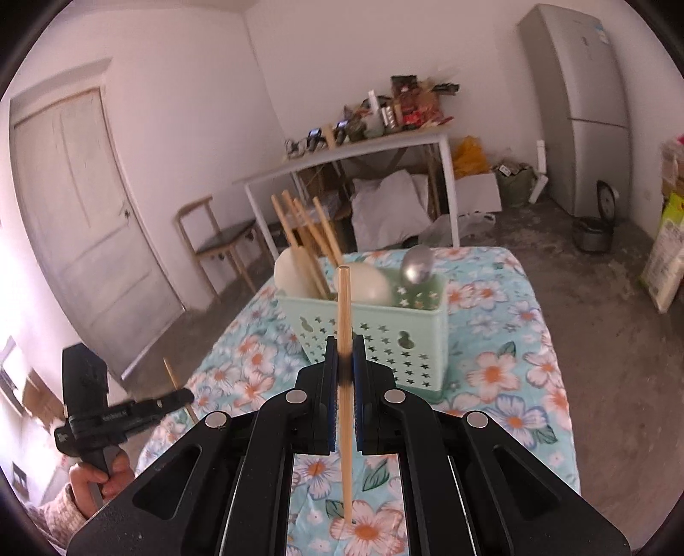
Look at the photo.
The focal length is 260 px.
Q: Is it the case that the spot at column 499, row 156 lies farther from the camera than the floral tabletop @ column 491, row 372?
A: Yes.
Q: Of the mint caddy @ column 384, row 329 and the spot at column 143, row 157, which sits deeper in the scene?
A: The spot at column 143, row 157 is the farther one.
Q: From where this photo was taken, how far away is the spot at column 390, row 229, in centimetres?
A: The depth is 167.2 centimetres.
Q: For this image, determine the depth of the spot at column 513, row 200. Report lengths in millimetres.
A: The camera is 1673 millimetres from the spot at column 513, row 200.
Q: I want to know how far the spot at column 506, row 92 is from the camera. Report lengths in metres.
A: The spot at column 506, row 92 sits about 1.415 metres away.
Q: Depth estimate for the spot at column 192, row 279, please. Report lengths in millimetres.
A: It's roughly 1660 millimetres from the lens.
